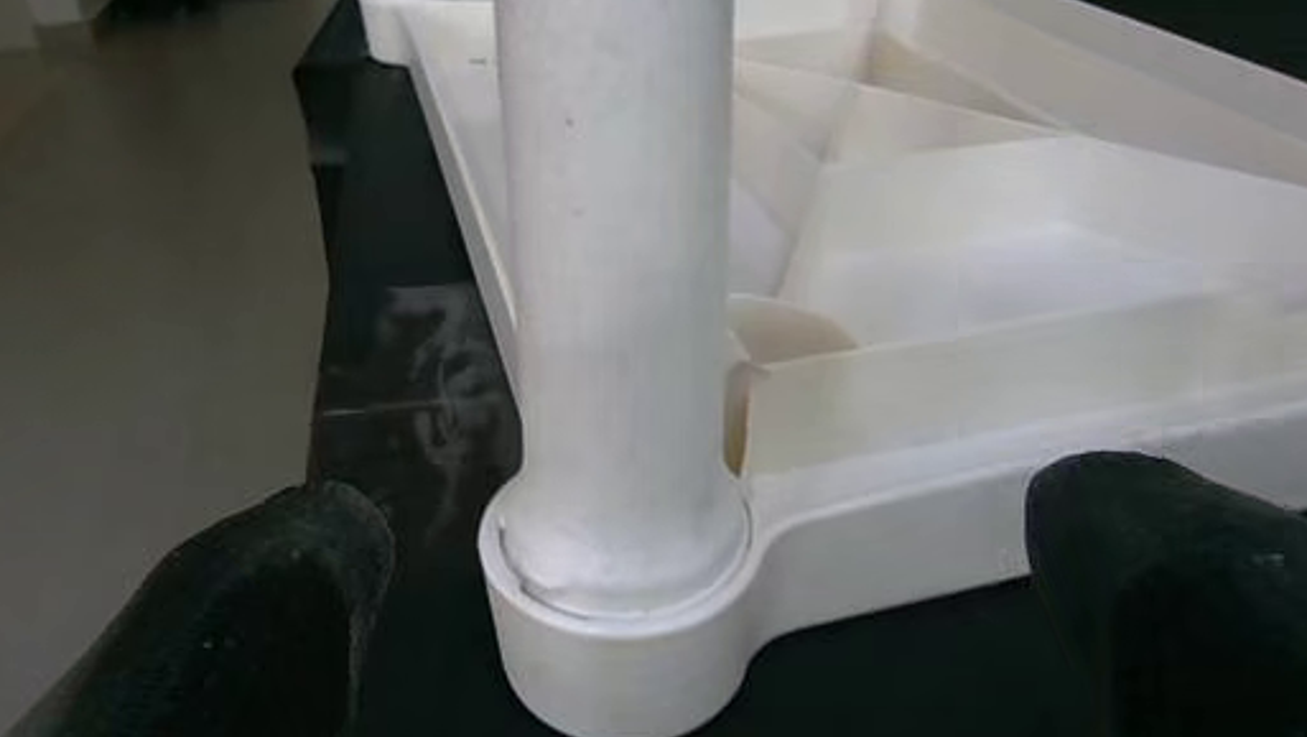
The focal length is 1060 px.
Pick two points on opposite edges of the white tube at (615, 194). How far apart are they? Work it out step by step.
Real span ~ 3.4 cm
Endpoints: (510, 195), (727, 193)
Span in pixels = sqrt((727 - 510)**2 + (195 - 193)**2) = 217 px
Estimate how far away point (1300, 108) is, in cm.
38.9
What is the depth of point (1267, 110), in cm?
39.8
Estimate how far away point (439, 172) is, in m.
0.462
